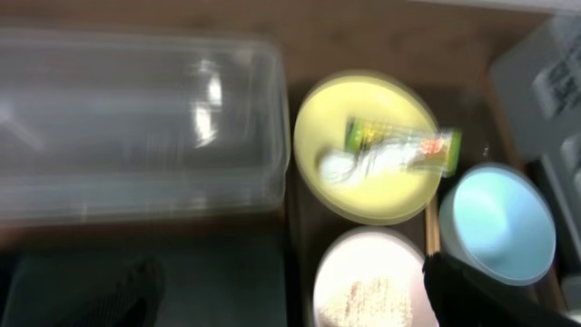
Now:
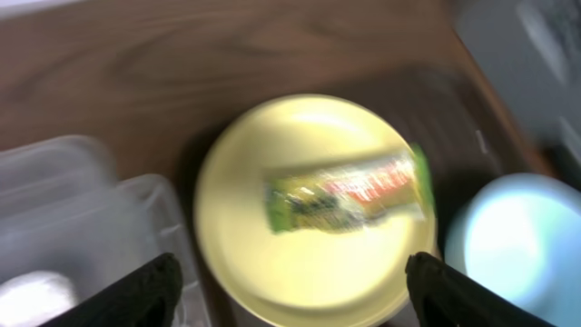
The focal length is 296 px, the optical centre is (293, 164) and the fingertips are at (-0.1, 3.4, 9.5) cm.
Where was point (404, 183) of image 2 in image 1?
[437, 152]
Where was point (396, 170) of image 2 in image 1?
[437, 141]
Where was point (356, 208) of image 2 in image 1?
[402, 156]
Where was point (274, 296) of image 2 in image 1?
[330, 190]
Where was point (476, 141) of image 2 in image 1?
[482, 146]
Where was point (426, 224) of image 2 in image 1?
[437, 179]
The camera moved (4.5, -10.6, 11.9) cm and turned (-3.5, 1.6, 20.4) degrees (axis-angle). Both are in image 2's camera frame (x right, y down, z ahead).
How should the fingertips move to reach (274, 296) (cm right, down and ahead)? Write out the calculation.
In image 1: (330, 190)
Lens distortion: small
With the camera's turn undone = (330, 190) rotated by (3.5, -1.6, -20.4) degrees = (325, 159)
Parallax in y = 159 - 296 = -137 px
Pixels from centre = 159 - 164 = -5 px
Depth = (focal length * move down - pixels from centre * move ahead) / parallax = (296 * (-10.6) - (-5) * 11.9) / (-137) = (-3137.6 - (-59.5)) / (-137) = -3078.1 / (-137) = 22.5 cm
Right of the camera = (x - centre x) * depth / focal length = (274 - 293) * 22.5 / 296 = -1.4 cm
Down from the camera = (y - centre y) * depth / focal length = (296 - 164) * 22.5 / 296 = 10.0 cm
Offset = (right, down, depth) - fingertips = (-1.4, 10.0, 22.5) - (-0.1, 3.4, 9.5) = (-1.3, 6.6, 13.0) cm
Between the fingers? no
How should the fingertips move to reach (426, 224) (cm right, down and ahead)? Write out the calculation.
In image 1: (437, 179)
Lens distortion: small
With the camera's turn undone = (437, 179) rotated by (3.5, -1.6, -20.4) degrees = (421, 112)
Parallax in y = 112 - 224 = -112 px
Pixels from centre = 112 - 164 = -52 px
Depth = (focal length * move down - pixels from centre * move ahead) / parallax = (296 * (-10.6) - (-52) * 11.9) / (-112) = (-3137.6 - (-618.8)) / (-112) = -2518.8 / (-112) = 22.5 cm
Right of the camera = (x - centre x) * depth / focal length = (426 - 293) * 22.5 / 296 = 10.1 cm
Down from the camera = (y - centre y) * depth / focal length = (224 - 164) * 22.5 / 296 = 4.6 cm
Offset = (right, down, depth) - fingertips = (10.1, 4.6, 22.5) - (-0.1, 3.4, 9.5) = (10.2, 1.2, 13.0) cm
Between the fingers? no
